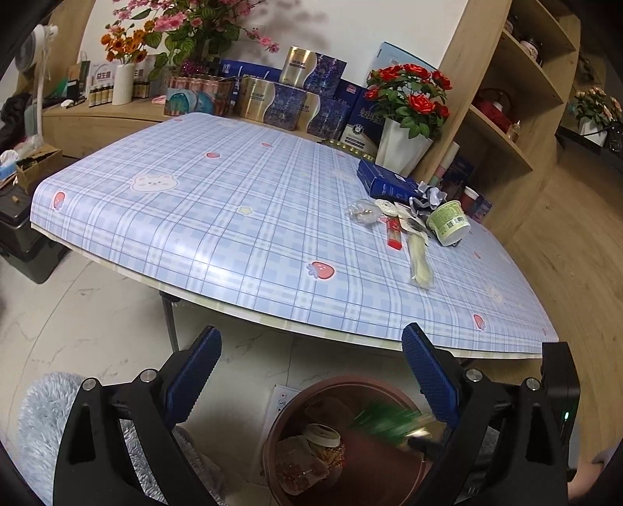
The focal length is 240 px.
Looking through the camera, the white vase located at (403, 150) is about 66.6 centimeters away.
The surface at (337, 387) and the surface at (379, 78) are 88.1 centimeters apart.
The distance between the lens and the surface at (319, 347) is 73.4 centimeters.
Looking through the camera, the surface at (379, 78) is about 62.0 centimeters away.
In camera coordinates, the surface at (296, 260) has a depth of 24.2 centimeters.
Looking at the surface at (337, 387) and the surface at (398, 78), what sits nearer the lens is the surface at (337, 387).
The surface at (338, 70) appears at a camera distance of 65.5 centimeters.
